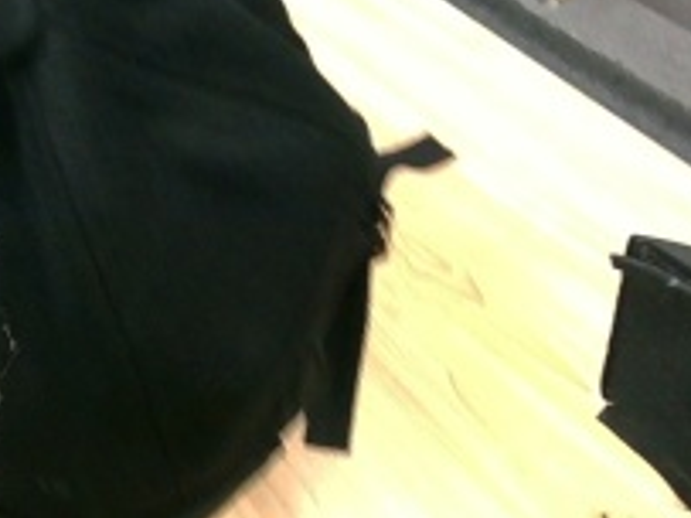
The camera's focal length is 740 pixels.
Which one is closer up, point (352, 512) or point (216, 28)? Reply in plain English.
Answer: That would be point (216, 28).
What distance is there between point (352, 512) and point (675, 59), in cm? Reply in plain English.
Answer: My estimate is 142.2 cm.
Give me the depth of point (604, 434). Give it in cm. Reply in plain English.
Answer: Approximately 40.3 cm.
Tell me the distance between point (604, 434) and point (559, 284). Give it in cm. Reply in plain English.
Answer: ~8.7 cm
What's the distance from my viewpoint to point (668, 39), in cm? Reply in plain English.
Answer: Somewhere near 155.7 cm.
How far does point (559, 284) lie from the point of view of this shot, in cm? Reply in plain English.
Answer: The camera is 44.8 cm from point (559, 284).
